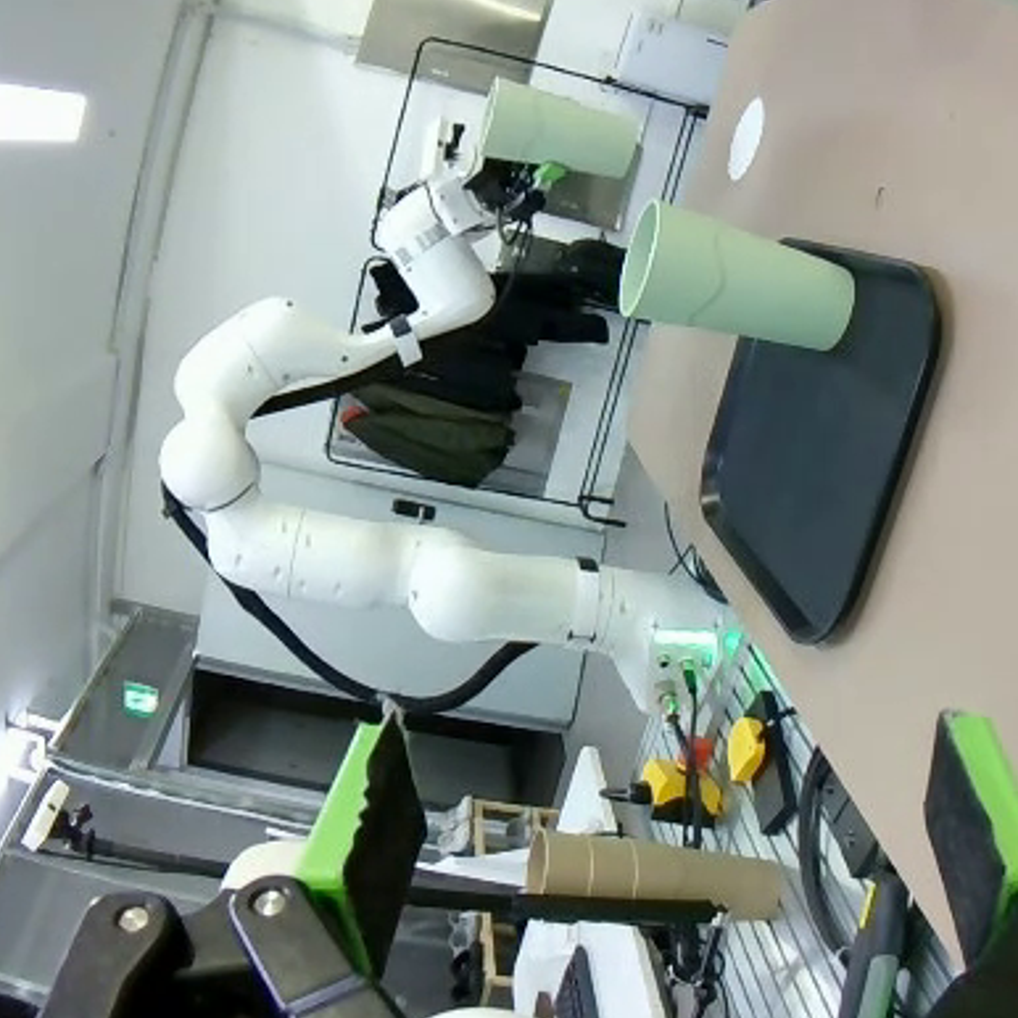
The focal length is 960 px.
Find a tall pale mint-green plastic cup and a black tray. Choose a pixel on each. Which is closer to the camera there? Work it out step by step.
Tall pale mint-green plastic cup: at (705, 272), depth: about 63.5 cm
Black tray: at (810, 444), depth: about 70.4 cm
Compare the depths: 63.5 < 70.4
Answer: tall pale mint-green plastic cup
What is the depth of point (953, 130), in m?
0.59
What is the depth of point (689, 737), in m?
1.10
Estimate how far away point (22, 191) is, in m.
2.71
